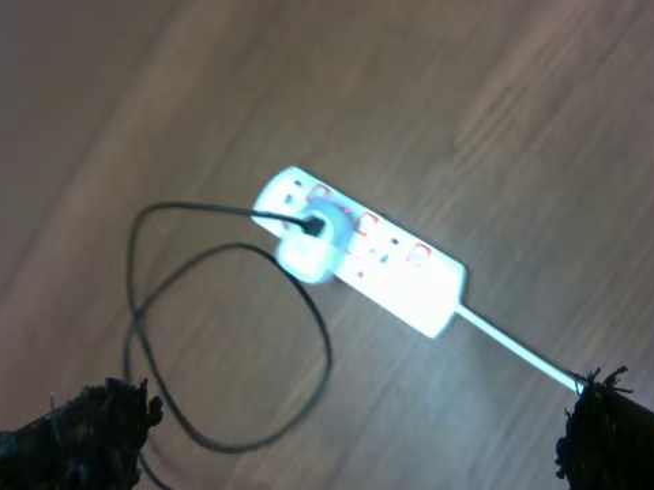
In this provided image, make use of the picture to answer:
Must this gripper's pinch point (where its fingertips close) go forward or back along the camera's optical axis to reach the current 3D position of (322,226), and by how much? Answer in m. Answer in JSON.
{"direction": "forward", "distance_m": 0.268}

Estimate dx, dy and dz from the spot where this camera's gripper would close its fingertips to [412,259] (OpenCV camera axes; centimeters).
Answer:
(6.5, -2.2, 27.4)

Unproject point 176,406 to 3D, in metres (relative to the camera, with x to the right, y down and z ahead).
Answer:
(-0.152, 0.164, 0.462)

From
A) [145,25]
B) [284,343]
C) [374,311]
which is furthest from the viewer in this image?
[145,25]

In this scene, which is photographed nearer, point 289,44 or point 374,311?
point 374,311

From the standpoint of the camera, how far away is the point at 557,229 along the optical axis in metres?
0.352

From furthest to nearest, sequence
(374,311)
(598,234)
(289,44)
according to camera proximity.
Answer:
1. (289,44)
2. (374,311)
3. (598,234)

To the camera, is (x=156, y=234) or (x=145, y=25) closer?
(x=156, y=234)

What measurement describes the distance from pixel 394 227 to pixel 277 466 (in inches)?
9.69

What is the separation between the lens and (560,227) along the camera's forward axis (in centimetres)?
35.1

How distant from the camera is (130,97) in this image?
542 millimetres

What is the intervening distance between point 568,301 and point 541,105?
0.170m

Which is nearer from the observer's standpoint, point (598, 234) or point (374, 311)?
point (598, 234)

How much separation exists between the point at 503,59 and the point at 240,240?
30.6cm

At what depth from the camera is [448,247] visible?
383 millimetres

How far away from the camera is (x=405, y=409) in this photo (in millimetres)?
378

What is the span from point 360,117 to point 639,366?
1.051 ft

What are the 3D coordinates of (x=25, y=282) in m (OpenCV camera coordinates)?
(-0.363, 0.045, 0.562)

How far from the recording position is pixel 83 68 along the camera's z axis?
57.3 cm

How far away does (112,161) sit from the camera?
53.9cm

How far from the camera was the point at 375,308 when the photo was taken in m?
0.400

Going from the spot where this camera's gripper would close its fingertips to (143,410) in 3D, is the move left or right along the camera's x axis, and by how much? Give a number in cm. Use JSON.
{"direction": "left", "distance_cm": 4.6}

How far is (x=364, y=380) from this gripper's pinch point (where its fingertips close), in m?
0.314

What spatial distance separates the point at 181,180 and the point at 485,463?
40.8 centimetres

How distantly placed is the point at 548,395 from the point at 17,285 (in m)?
0.602

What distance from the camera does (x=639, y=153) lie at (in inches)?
13.23

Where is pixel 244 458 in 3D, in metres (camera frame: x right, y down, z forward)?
(-0.077, 0.203, 0.427)
